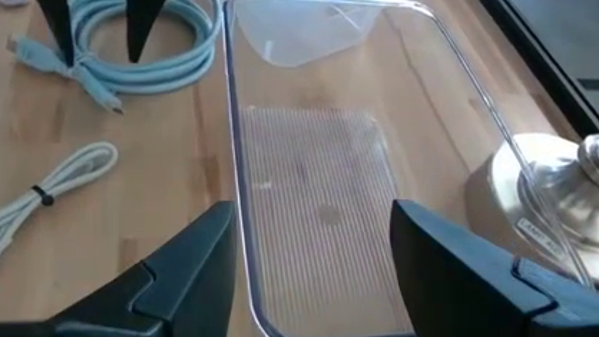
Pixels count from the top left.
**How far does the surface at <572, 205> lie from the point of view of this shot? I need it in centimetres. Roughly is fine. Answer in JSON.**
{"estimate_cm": 32}

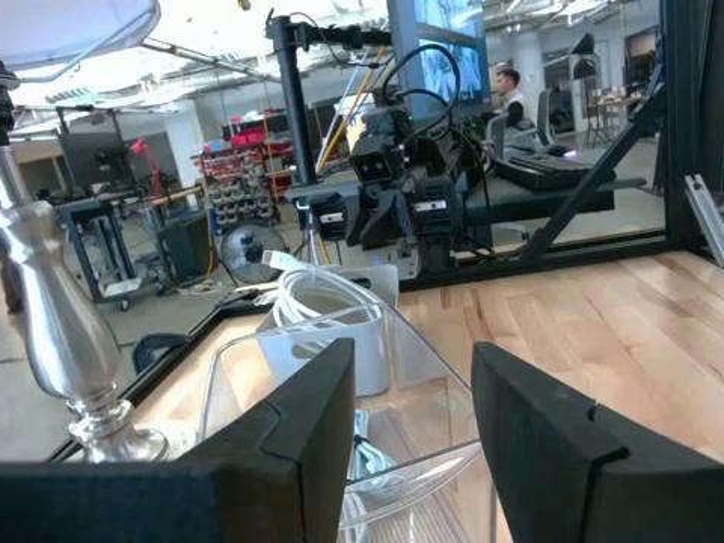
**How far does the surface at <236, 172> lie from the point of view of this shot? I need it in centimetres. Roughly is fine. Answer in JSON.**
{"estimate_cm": 401}

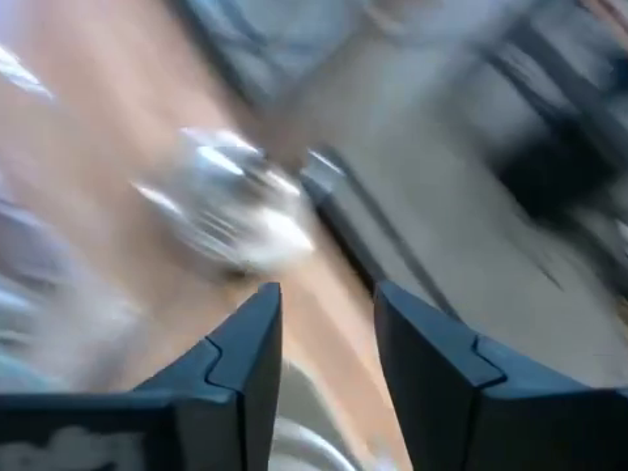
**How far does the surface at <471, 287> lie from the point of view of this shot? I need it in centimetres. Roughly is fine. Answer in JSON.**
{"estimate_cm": 203}

